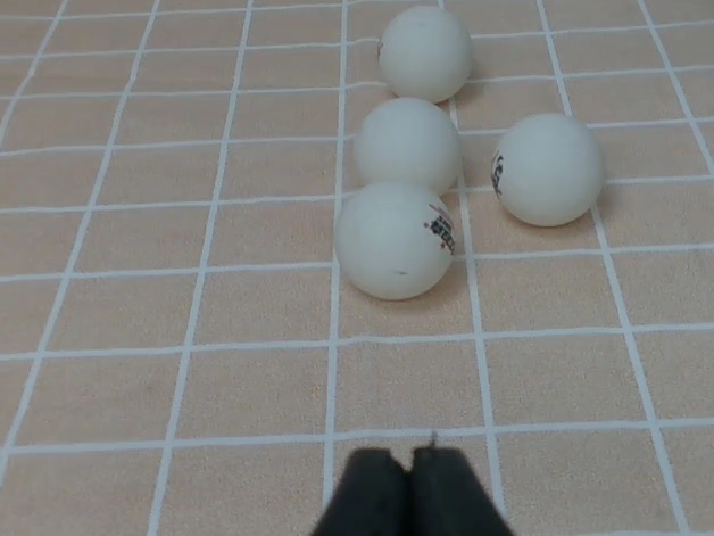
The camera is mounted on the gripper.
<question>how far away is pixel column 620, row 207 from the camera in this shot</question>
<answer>0.378 m, roughly.</answer>
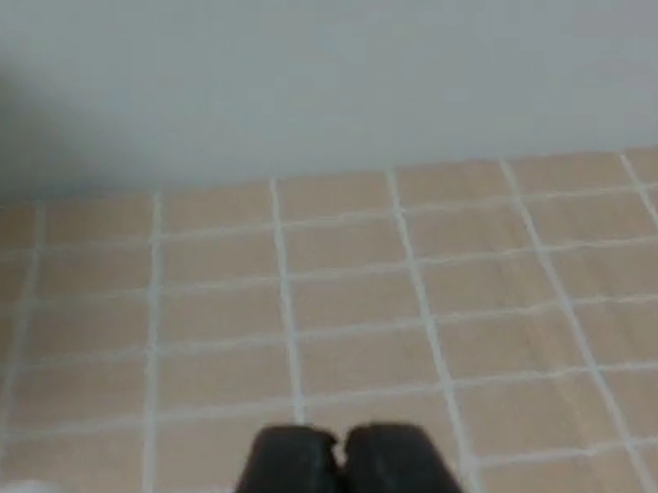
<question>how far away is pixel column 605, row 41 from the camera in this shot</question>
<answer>0.586 m, roughly.</answer>
